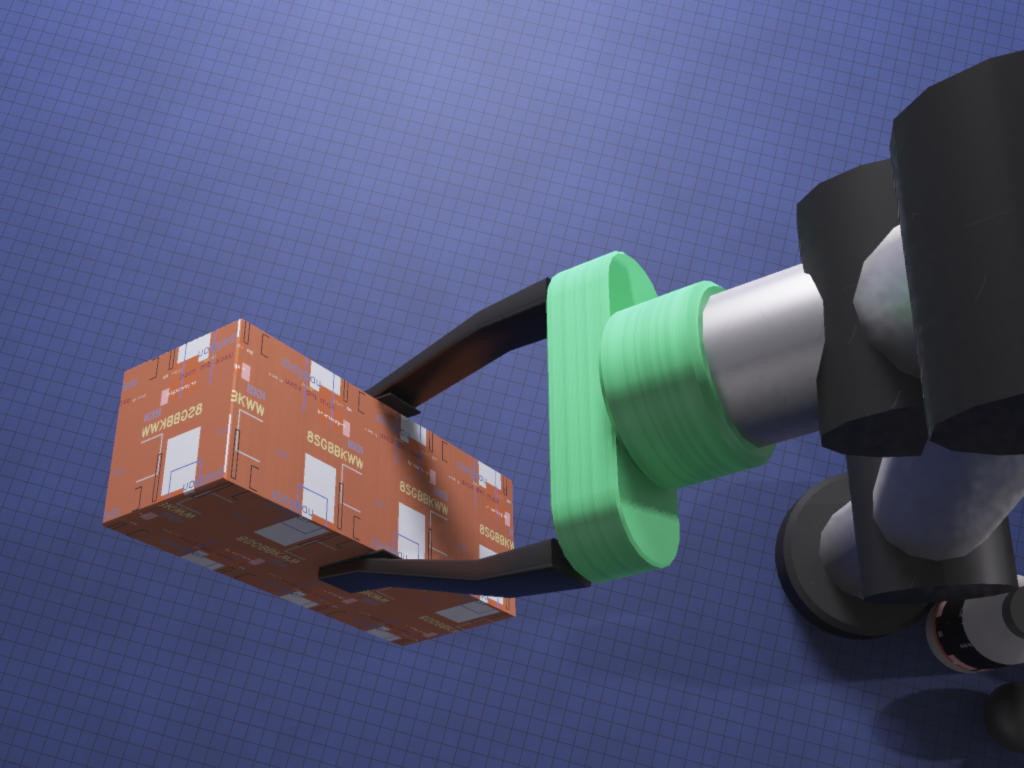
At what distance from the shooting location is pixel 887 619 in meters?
0.807

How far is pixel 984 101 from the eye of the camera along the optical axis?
325 millimetres

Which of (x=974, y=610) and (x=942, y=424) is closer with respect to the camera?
(x=942, y=424)

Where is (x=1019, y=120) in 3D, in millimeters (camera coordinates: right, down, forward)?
(123, -64, 319)

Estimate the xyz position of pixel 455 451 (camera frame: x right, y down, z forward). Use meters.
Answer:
(-0.027, 0.033, 0.632)

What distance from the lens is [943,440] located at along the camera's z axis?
0.348 meters

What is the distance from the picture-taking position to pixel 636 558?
0.481 m

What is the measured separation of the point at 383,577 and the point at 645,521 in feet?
0.411

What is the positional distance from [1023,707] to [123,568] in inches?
22.30

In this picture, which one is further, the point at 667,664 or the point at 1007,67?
the point at 667,664

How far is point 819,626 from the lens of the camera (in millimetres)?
831

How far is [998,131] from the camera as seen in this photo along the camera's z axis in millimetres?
321

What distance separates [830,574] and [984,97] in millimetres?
524

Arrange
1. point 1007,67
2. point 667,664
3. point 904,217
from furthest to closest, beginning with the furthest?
point 667,664 > point 904,217 > point 1007,67

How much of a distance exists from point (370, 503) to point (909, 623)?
15.89 inches

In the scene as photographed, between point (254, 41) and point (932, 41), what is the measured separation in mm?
496

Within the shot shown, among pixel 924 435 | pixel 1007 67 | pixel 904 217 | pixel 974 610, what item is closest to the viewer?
pixel 1007 67

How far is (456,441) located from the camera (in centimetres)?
87.4

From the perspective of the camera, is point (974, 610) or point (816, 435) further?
point (816, 435)

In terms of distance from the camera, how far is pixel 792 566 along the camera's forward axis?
0.817 meters

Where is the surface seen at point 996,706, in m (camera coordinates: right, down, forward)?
(0.294, 0.196, 0.796)

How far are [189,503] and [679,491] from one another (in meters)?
0.425

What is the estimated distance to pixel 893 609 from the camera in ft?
2.653
